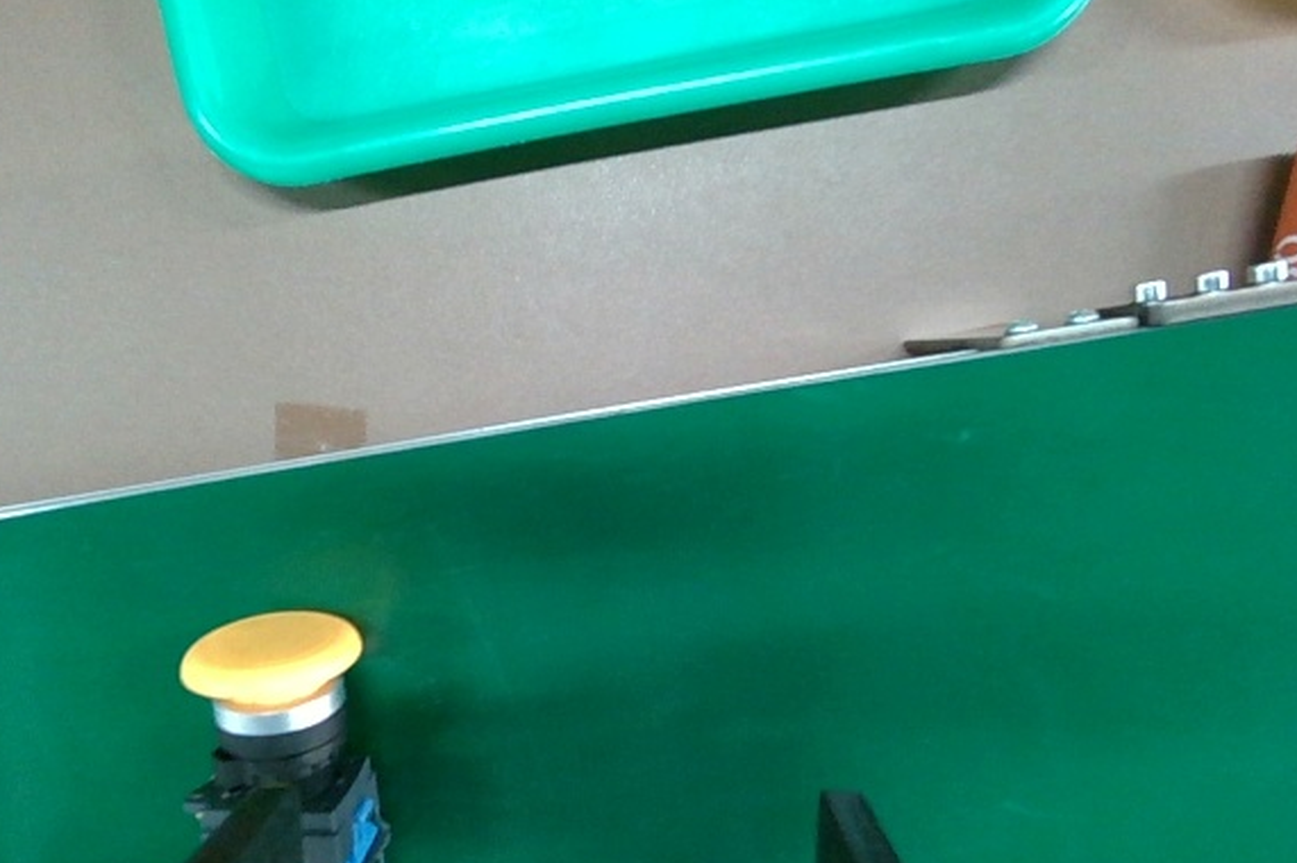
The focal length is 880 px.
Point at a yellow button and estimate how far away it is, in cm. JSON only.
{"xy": [273, 659], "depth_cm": 19.8}
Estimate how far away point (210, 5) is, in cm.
24.0
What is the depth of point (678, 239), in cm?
26.7
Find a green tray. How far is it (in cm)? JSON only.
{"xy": [330, 60], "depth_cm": 25.8}
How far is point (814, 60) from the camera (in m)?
0.234
